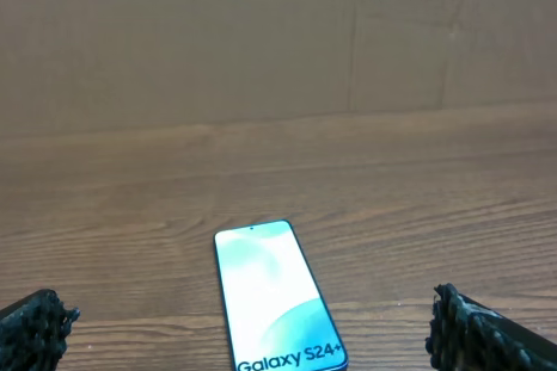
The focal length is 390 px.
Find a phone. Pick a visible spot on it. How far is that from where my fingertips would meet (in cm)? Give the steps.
Where the fingertips would meet: at (248, 309), depth ≈ 9.5 cm
Phone: at (287, 346), depth ≈ 26.2 cm
Ahead = object depth - fingertip depth = 26.2 - 9.5 = 16.7 cm
Right of the fingertips ≈ 2.5 cm
Down from the fingertips ≈ 8.4 cm
Total distance = sqrt(ahead^2 + right^2 + down^2) = sqrt(16.7^2 + 2.5^2 + 8.4^2) = 18.9 cm
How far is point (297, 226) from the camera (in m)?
0.388
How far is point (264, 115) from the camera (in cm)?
62.4
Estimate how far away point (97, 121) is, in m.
0.622
